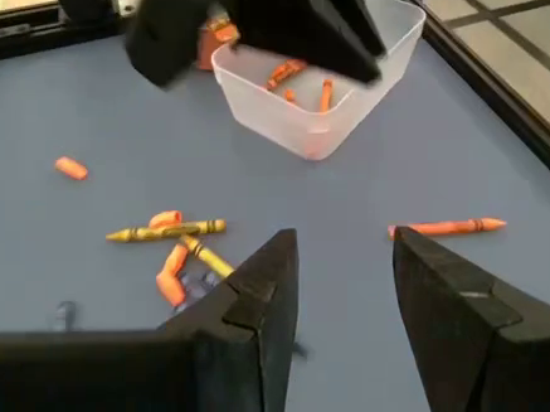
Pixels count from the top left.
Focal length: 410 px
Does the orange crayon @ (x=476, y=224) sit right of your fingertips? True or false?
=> true
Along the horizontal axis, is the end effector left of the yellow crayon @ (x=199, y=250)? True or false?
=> false
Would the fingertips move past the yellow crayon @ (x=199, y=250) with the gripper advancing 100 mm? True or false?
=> false
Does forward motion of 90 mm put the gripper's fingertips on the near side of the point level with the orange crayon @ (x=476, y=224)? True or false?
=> true
